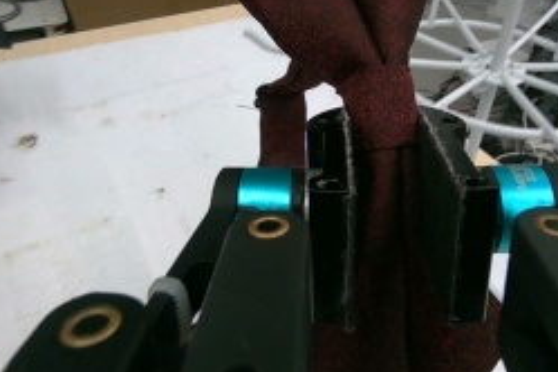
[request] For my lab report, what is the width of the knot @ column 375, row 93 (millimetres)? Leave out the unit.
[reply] 14
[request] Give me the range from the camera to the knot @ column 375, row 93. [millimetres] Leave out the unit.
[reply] 99
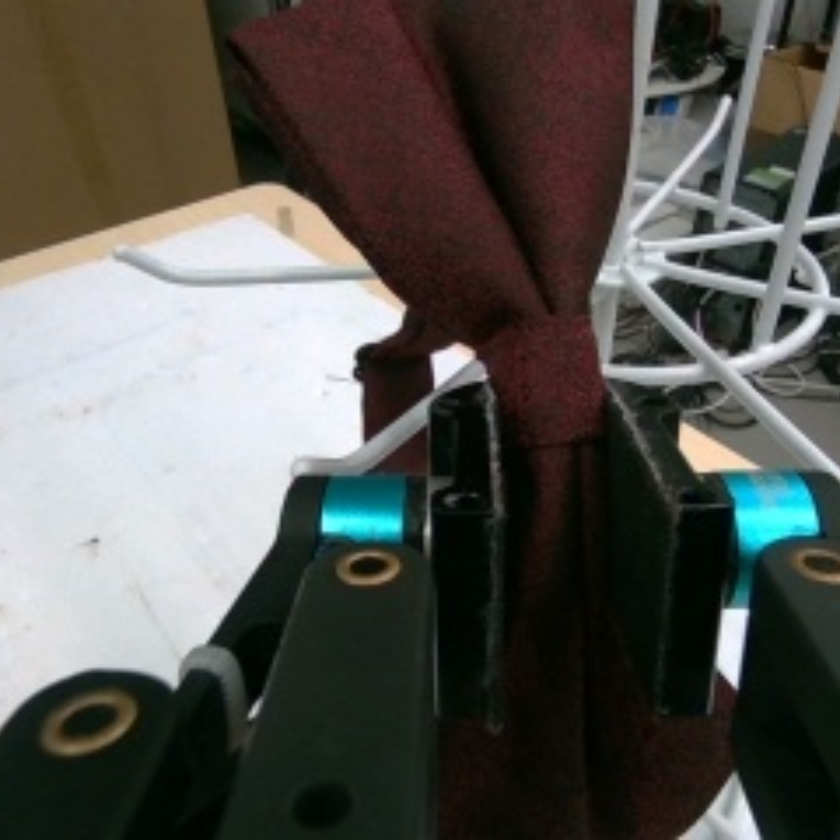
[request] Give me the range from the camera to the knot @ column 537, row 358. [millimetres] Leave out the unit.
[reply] 99
